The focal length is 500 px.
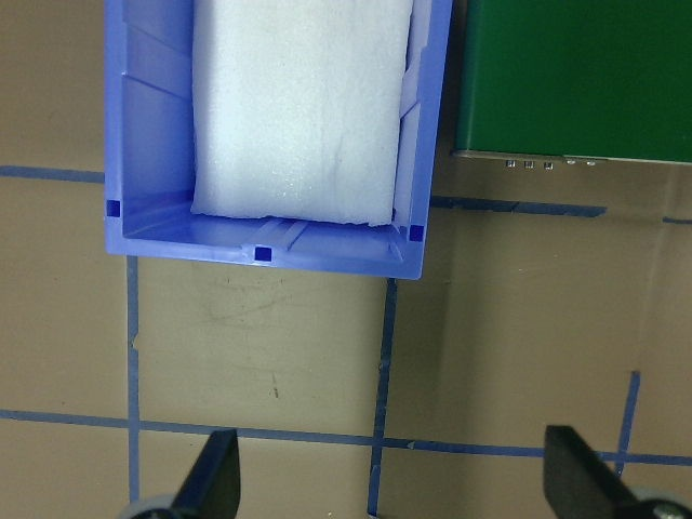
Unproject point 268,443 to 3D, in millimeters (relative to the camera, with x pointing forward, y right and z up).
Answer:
(491, -80, -182)

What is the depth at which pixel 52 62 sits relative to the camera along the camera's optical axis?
16.63 inches

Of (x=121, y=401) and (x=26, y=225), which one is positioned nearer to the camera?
(x=26, y=225)

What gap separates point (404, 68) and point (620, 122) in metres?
0.16

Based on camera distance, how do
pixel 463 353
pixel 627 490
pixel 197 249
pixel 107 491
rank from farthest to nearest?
pixel 107 491 → pixel 463 353 → pixel 197 249 → pixel 627 490

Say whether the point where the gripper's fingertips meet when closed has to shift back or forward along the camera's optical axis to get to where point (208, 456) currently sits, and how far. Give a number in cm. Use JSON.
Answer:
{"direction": "back", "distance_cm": 3.2}

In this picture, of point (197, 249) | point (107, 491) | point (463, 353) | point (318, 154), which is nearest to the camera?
point (197, 249)

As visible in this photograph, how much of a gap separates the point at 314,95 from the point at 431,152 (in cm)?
13.5

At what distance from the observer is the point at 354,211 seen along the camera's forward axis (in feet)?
1.37

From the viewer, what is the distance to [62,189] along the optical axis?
1.454 feet

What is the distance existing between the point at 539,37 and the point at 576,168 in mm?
130

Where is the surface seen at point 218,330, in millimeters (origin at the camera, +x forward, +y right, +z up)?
(468, -123, -67)

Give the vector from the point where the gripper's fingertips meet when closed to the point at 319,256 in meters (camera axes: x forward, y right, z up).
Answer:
(0.157, -0.032, 0.060)

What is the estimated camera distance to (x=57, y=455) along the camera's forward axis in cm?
49.6

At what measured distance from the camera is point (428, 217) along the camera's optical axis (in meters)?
0.45

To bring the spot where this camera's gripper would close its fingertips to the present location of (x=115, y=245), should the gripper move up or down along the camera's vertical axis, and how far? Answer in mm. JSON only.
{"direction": "up", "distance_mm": 67}

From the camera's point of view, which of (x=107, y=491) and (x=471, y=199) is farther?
(x=107, y=491)

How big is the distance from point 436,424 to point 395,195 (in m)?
0.23

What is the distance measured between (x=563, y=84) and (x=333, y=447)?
0.38 metres

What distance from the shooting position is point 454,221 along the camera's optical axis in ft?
1.46

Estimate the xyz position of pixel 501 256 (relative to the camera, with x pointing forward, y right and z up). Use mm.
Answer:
(452, 136, 2)

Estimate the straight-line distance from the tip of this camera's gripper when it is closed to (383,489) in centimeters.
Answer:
38.0

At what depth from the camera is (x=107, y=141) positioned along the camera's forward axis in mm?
308

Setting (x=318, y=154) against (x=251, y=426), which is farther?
(x=251, y=426)

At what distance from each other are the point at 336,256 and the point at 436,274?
16.4cm

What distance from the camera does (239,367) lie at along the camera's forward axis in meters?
0.47

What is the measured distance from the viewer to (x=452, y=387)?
0.48 metres
